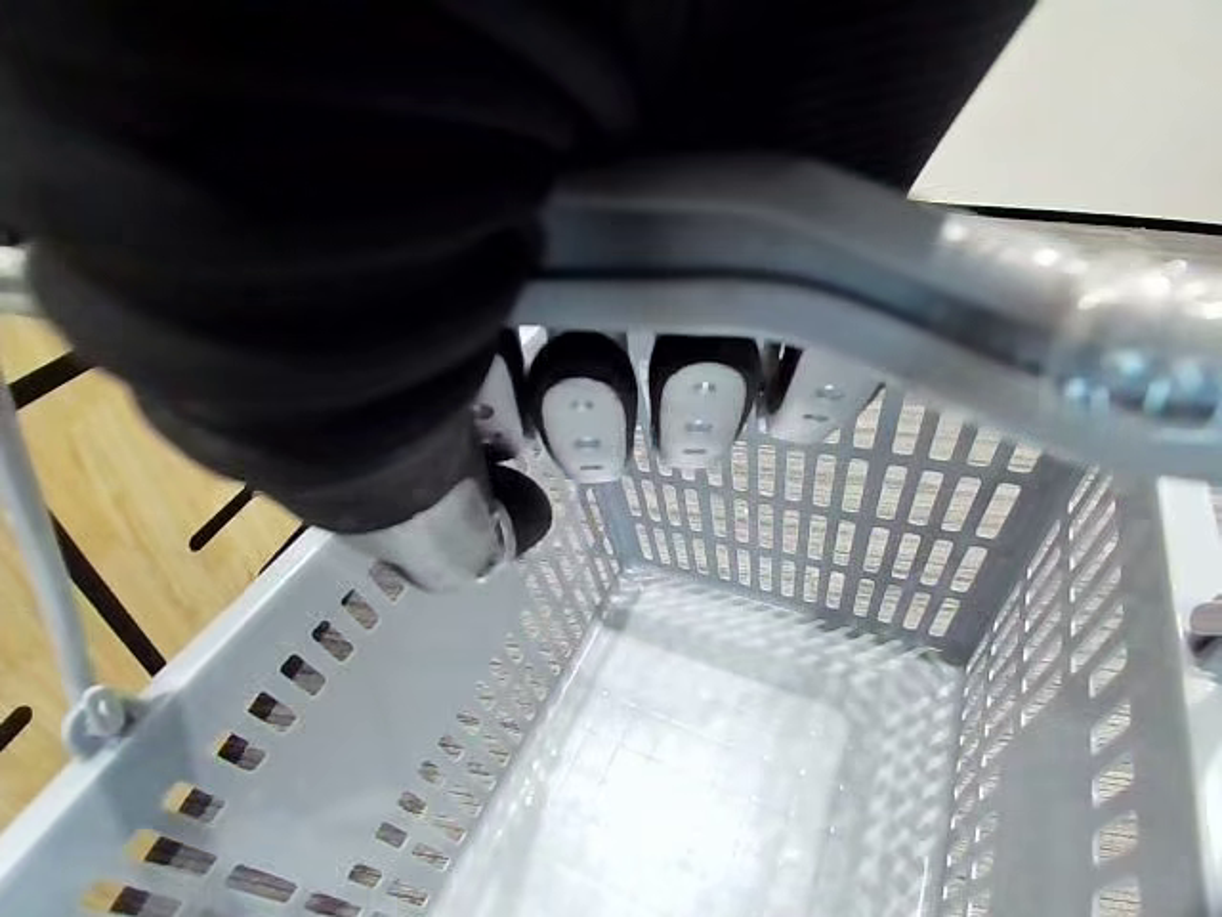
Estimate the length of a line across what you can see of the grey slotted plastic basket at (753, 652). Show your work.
Actual size ≈ 24.7 cm
Opposite edges: (186, 652), (1177, 652)
Size in pixels = 1177 - 186 = 991 px
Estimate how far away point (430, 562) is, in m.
0.095
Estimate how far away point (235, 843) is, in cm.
17.2
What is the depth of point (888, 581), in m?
0.306
